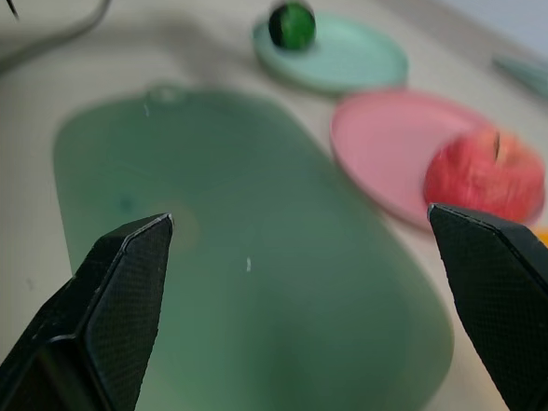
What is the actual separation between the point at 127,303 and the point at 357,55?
0.479 metres

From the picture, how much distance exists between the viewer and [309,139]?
34.4 centimetres

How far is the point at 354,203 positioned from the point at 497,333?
0.739 ft

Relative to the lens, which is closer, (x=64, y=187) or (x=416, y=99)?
(x=64, y=187)

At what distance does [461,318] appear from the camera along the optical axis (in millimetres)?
88

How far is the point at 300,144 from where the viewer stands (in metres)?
0.335

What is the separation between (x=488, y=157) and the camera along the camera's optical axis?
27.4 centimetres

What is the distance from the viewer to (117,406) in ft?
0.210

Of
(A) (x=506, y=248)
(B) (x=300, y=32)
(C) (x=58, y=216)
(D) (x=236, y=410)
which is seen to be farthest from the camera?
(B) (x=300, y=32)

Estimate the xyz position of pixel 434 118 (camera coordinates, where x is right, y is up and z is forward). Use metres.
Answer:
(0.171, 0.093, 0.394)

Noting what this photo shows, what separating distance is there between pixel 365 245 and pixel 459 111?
0.709 ft

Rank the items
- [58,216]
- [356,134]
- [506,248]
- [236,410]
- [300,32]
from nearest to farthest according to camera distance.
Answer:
[506,248] → [236,410] → [58,216] → [356,134] → [300,32]

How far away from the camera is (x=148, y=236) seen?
83 millimetres

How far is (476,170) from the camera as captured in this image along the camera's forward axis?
273mm

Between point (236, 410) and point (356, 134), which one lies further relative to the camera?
point (356, 134)

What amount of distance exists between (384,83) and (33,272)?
0.397 m

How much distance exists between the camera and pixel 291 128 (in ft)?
1.154

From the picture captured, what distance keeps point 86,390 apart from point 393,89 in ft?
1.418

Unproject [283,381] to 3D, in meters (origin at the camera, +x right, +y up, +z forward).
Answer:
(0.005, -0.094, 0.196)

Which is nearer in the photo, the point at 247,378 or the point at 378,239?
the point at 247,378

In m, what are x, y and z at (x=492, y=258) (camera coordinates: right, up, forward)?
(0.044, -0.011, 0.075)

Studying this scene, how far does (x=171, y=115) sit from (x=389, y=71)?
28.1 cm

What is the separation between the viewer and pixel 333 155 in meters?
0.332
